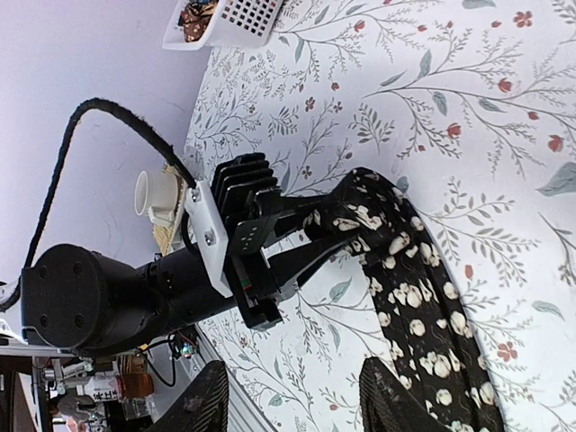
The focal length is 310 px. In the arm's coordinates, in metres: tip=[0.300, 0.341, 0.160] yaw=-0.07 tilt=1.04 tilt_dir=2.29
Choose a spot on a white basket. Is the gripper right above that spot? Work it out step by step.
White basket: at (240, 22)
Going straight down, the gripper lands at: (454, 314)
Error right in the picture ≈ -0.192 m
Error up in the picture ≈ 0.366 m
Picture right, in the arm's axes = (cos(yaw), sin(yaw)) = (cos(-0.07), sin(-0.07)) = (0.998, -0.070)
Picture up, in the arm's axes = (-sin(yaw), cos(yaw)) = (0.070, 0.998)
Move = error right × picture right + error up × picture up = -0.192 × (0.998, -0.070) + 0.366 × (0.070, 0.998) = (-0.166, 0.379) m
Goal = tip + move = (0.300, 0.341) + (-0.166, 0.379) = (0.134, 0.720) m
Distance to move = √((-0.166)² + 0.379²) = 0.414 m
Lined up (within 0.02 m)? 0.414 ≥ 0.02, so no
